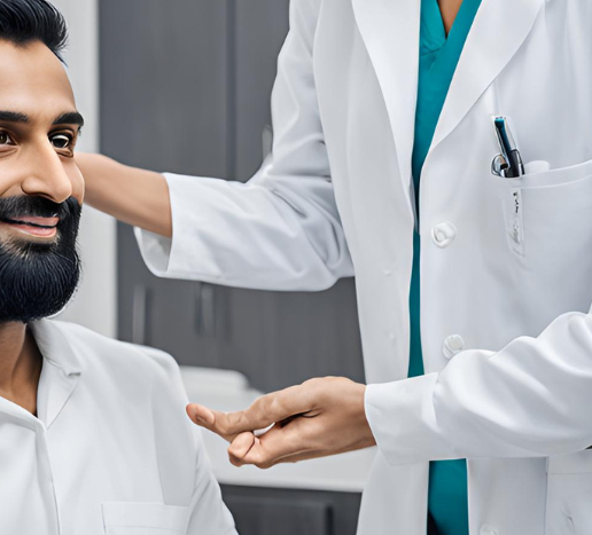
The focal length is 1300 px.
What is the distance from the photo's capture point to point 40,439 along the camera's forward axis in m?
1.38

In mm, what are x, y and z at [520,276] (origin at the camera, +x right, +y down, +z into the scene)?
(233, 9, 1373)

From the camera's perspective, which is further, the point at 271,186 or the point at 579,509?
the point at 271,186

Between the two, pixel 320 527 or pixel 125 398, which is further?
pixel 320 527

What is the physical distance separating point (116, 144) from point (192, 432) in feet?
4.06

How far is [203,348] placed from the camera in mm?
2650

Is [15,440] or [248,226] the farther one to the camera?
[248,226]

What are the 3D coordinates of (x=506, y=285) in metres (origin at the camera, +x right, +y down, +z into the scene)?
(0.22, 0.02, 1.39)

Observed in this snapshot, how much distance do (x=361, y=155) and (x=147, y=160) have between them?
4.06ft

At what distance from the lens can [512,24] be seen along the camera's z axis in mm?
1371

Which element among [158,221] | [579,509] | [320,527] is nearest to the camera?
[579,509]

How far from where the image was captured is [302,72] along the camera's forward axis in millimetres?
1634

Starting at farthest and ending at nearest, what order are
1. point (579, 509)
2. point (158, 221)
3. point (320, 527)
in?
point (320, 527)
point (158, 221)
point (579, 509)

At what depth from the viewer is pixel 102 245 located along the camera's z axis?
2.73m

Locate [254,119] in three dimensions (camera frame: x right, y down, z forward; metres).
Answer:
(-0.08, -0.29, 2.57)

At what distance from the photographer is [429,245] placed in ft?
4.63

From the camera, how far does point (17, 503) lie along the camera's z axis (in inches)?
52.8

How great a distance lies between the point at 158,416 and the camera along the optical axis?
1534 mm

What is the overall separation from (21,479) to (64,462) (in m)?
0.06

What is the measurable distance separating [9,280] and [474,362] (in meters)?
0.49

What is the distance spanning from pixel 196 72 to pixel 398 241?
1.24 m

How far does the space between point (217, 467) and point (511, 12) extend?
1.22 m

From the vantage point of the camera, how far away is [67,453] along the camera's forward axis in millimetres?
1414
